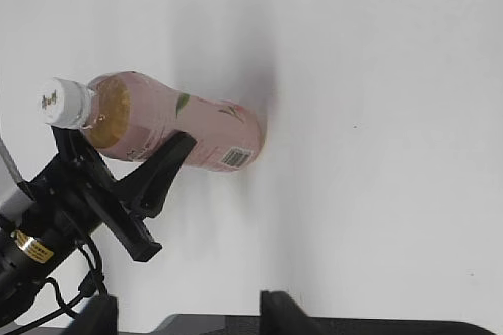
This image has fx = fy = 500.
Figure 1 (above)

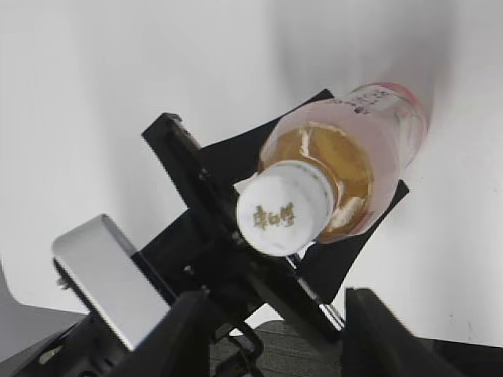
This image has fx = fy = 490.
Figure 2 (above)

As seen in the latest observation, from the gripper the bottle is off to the right.
